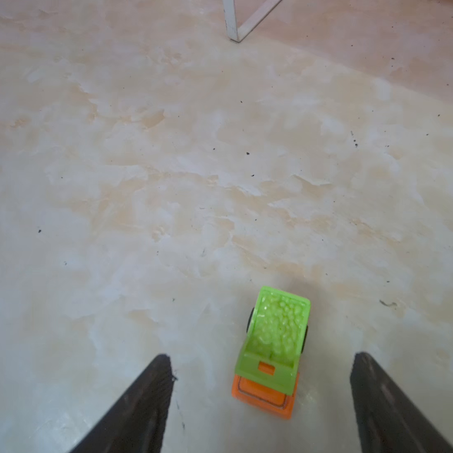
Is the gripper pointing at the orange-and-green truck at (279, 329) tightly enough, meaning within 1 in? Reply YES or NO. YES.
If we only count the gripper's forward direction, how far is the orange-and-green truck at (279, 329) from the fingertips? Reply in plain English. The orange-and-green truck at (279, 329) is 1.1 in ahead.
